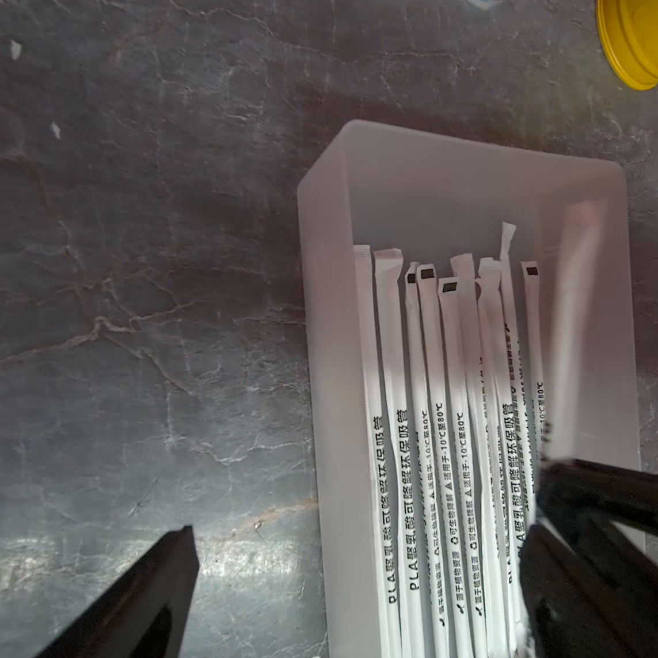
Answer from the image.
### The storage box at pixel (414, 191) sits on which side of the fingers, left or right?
right

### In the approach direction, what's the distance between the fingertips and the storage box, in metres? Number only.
0.161

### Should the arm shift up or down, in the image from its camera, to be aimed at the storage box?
up

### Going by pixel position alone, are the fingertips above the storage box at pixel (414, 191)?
no

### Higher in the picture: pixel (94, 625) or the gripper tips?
the gripper tips

